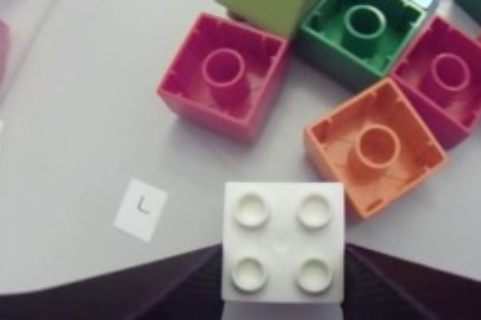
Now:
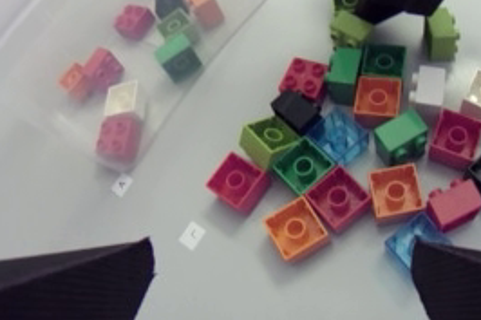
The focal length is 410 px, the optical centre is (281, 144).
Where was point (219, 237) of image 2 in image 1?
[199, 201]
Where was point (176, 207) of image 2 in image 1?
[95, 156]
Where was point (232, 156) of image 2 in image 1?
[206, 21]
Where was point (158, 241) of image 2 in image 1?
[72, 234]
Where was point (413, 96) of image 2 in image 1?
out of view
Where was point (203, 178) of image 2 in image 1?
[140, 86]
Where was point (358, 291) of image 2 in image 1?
out of view
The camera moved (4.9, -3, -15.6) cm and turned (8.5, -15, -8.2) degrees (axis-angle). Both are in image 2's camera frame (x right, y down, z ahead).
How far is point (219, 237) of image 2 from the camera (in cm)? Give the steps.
Same point in image 1: (199, 201)
Lens distortion: small
Without the rotation = (199, 201) rotated by (-8.5, 15, 8.2) degrees = (295, 258)
Parallax in x = 295 - 219 = 76 px
Pixels from centre = 295 - 281 = 14 px
Depth = (focal length · move right - pixels from centre · move ahead) / parallax = (410 · 4.9 - 14 · (-15.6)) / 76 = (2009 - (-218.4)) / 76 = 2227.4 / 76 = 29.3 cm
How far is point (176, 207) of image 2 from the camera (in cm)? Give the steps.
Same point in image 1: (95, 156)
Lens distortion: too large to triangulate
Depth ≈ 30.9 cm
